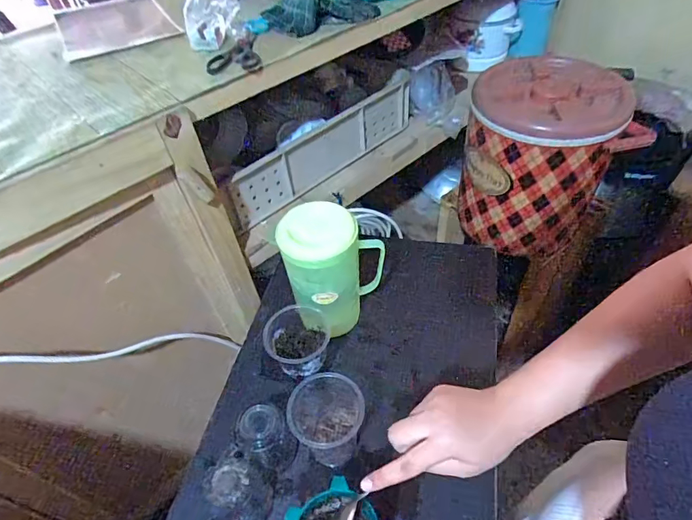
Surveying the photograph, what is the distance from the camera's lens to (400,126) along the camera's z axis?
1.093 m

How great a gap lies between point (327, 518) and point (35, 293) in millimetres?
551

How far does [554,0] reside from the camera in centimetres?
130.0

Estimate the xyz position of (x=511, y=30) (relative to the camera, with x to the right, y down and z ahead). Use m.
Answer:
(0.476, -0.660, 1.252)

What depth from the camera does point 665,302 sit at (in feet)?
1.160

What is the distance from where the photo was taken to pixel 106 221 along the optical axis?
2.248 feet

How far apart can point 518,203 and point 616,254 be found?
0.271 metres

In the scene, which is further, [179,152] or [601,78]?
[601,78]

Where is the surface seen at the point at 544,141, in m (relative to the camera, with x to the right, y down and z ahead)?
(0.331, -0.196, 0.725)

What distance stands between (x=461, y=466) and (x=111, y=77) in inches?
29.48

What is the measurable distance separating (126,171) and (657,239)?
3.239 feet

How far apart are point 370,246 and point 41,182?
44.8 cm

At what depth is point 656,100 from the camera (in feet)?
3.400

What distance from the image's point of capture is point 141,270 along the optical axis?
2.516 ft

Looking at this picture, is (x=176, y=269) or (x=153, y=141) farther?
(x=176, y=269)

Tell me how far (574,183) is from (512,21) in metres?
0.690

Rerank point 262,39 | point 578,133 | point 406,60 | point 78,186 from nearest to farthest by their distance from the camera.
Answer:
point 78,186
point 578,133
point 262,39
point 406,60

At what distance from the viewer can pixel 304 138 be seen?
919 millimetres

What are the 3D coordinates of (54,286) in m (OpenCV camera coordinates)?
(-0.458, 0.042, 0.683)

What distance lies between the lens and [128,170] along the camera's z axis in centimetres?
64.2

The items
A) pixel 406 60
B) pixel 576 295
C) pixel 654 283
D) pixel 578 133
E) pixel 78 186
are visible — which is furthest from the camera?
pixel 406 60

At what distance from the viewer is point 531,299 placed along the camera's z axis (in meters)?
0.976

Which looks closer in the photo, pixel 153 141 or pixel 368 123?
pixel 153 141
